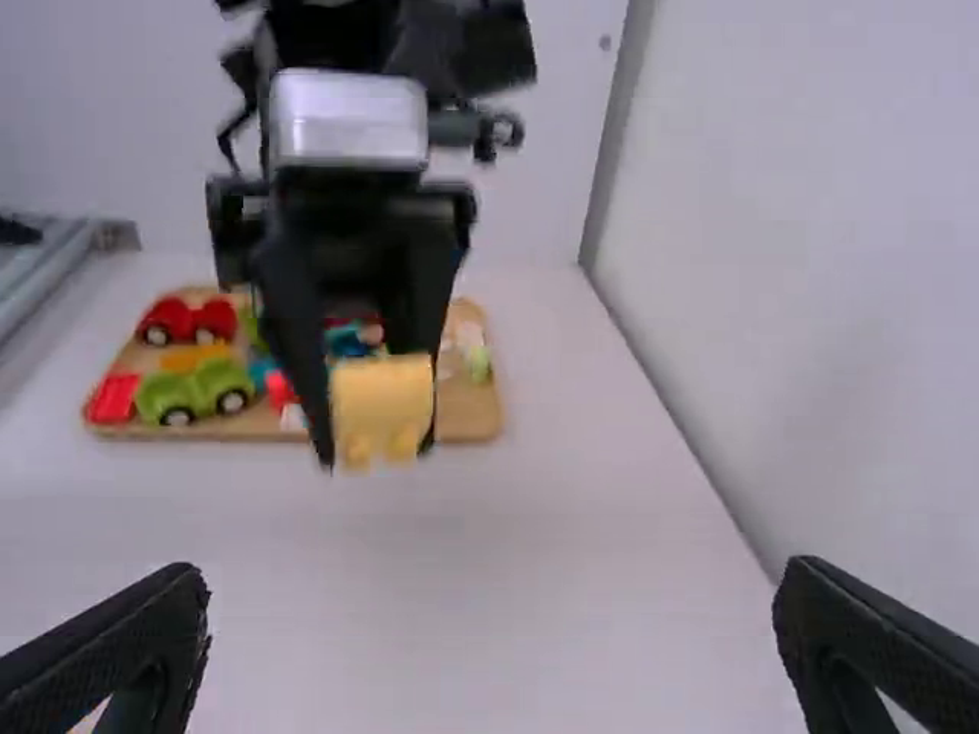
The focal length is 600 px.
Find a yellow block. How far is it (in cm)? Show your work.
Location: (383, 398)
Edge pixels: (333, 416), (433, 408)
Apparent span = √((433 - 333)² + (416 - 408)²) = 100 px
Actual span ≈ 3.4 cm
Distance from the camera = focal length · actual span / apparent span = 600 · 3.4 / 100 = 20.4 cm
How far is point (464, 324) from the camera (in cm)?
71.8
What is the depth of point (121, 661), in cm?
7.4
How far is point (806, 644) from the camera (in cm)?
8.7
